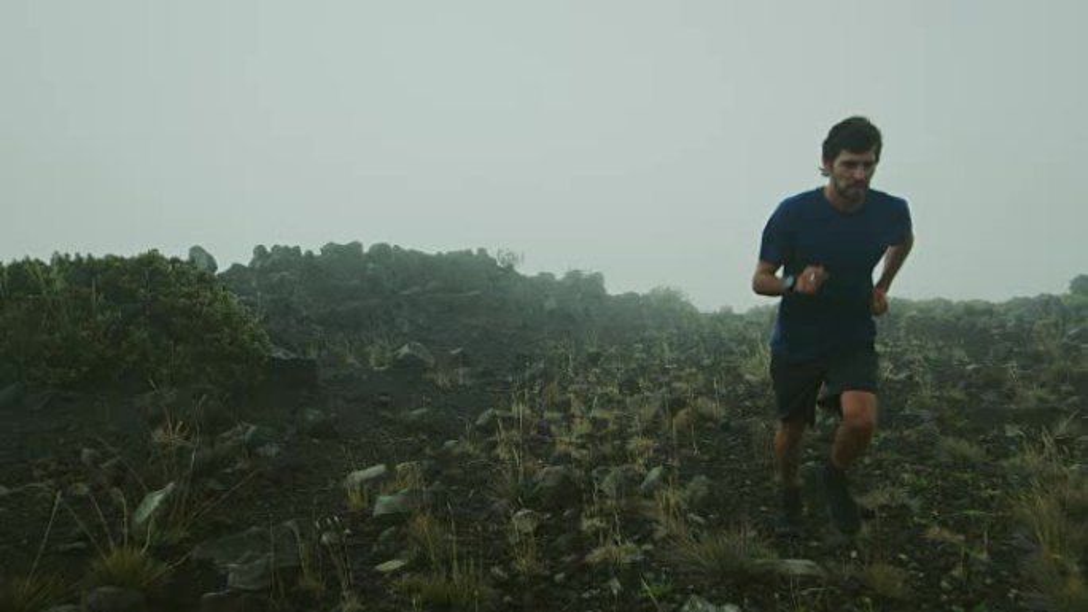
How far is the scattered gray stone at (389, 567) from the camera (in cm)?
395.7
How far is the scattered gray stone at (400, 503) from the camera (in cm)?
471.1
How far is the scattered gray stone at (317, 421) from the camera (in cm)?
662.1
